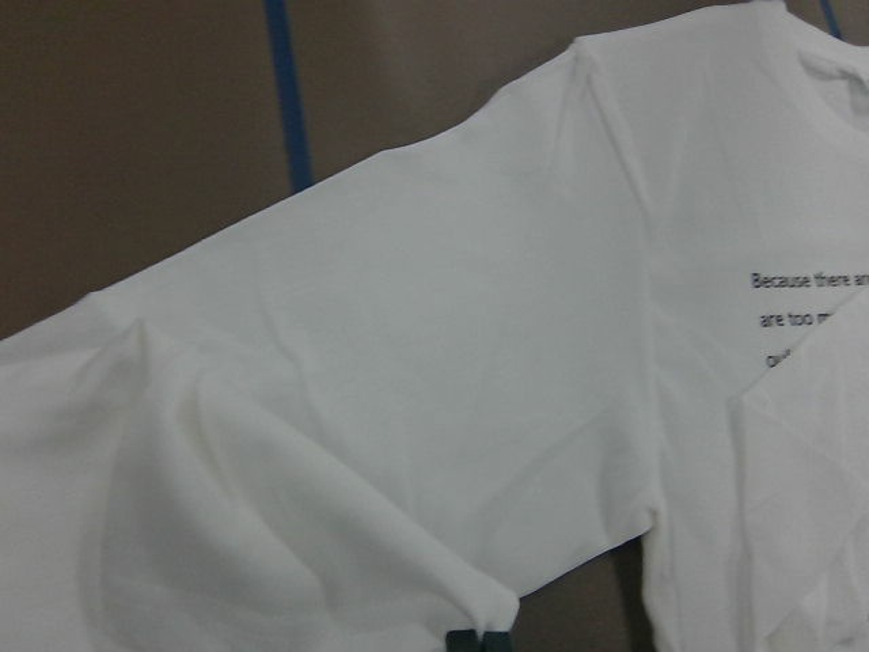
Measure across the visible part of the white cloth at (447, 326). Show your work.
Actual size ≈ 38.7 cm
Edges: (34, 326), (812, 326)
Size in the image = 812 - 34 = 778 px
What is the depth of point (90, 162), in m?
0.256
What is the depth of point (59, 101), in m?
0.258
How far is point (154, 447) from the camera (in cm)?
22.7
